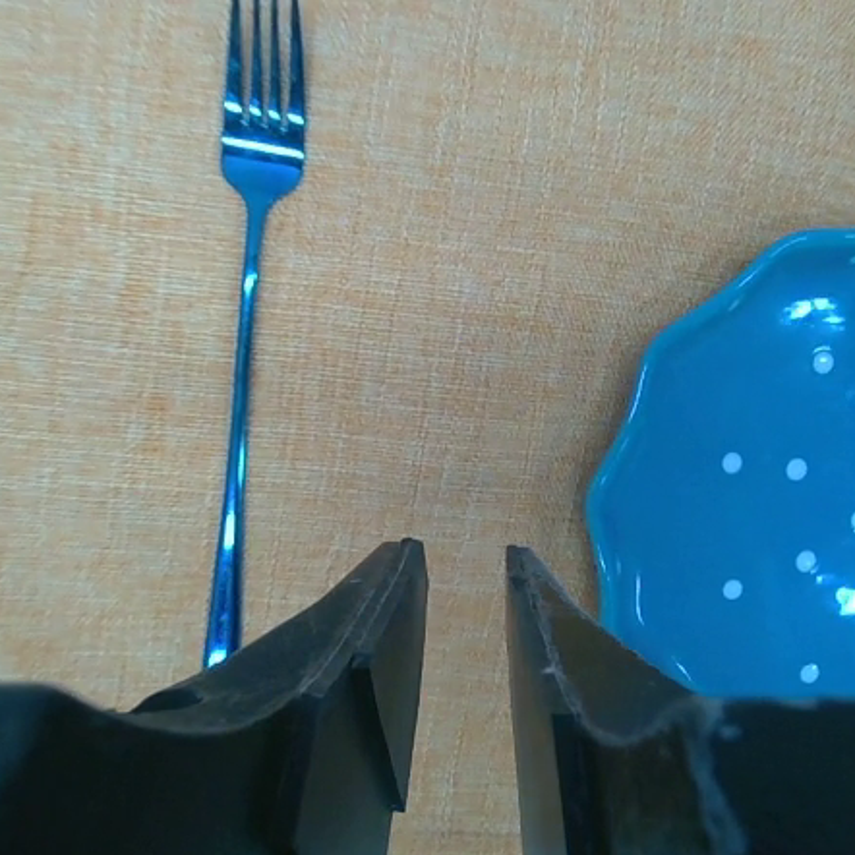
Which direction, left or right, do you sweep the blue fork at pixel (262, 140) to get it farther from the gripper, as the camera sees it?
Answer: left
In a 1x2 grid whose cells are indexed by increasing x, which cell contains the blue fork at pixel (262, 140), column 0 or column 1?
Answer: column 0
